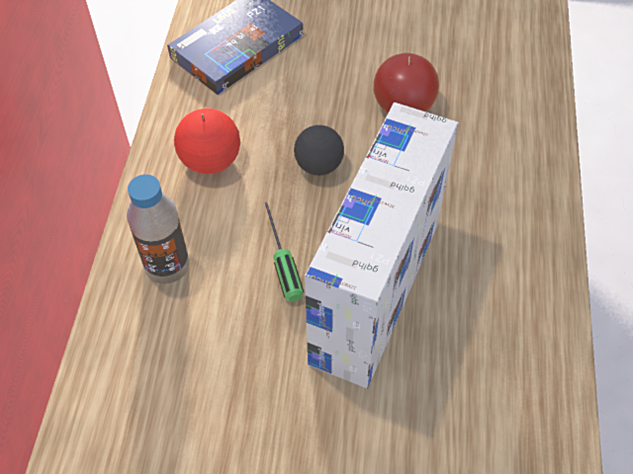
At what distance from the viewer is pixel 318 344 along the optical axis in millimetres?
752

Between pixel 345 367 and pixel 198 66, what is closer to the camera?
pixel 345 367

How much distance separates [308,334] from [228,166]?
0.26 m

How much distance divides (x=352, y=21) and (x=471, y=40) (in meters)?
0.16

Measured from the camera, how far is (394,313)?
0.78 m

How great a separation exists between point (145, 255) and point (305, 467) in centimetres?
25.9

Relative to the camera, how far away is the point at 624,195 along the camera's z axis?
6.431 ft

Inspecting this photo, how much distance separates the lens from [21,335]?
1.49 m

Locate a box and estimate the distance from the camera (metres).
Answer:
(377, 244), 0.675 metres

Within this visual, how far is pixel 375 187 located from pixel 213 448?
0.934 ft

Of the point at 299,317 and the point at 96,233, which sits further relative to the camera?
the point at 96,233

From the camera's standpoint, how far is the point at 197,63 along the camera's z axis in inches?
39.40

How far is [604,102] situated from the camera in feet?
6.98

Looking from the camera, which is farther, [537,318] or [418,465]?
[537,318]

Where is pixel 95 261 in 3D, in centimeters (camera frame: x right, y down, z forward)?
(-23.6, 2.6, 87.0)

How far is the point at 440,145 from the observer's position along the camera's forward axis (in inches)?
28.91

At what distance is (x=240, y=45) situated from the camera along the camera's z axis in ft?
3.34

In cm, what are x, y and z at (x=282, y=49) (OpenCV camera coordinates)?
(-4.4, -24.0, 104.5)

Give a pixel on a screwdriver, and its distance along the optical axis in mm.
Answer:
(286,270), 840 mm
